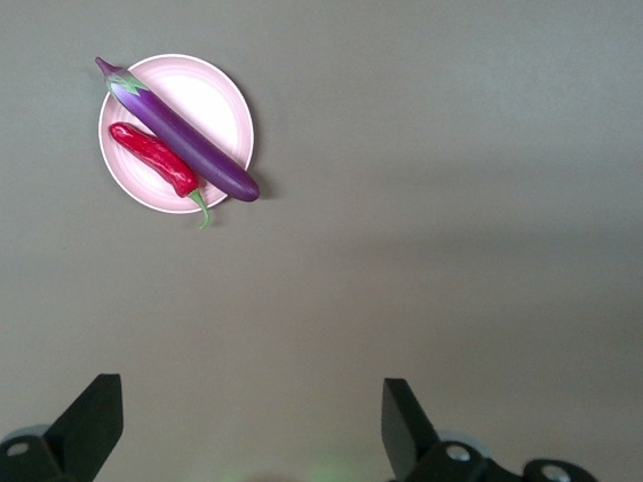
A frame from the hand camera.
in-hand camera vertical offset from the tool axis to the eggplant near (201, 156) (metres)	0.13 up
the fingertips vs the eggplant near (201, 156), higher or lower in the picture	lower
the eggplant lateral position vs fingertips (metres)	0.09 left
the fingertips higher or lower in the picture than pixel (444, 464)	higher
